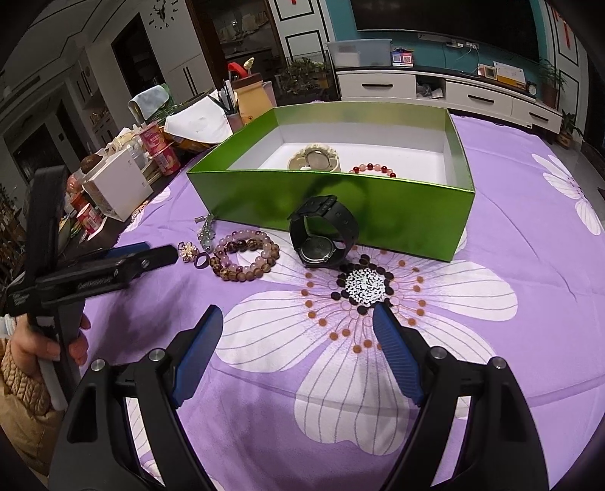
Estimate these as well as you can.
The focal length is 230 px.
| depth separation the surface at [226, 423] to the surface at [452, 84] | 98.2 centimetres. |
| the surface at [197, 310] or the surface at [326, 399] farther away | The surface at [197, 310]. |
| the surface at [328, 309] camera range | 17.2 centimetres. |
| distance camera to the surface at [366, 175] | 14.8 centimetres. |
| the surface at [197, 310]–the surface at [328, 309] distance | 12.0 centimetres. |
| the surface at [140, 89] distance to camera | 243.2 centimetres. |
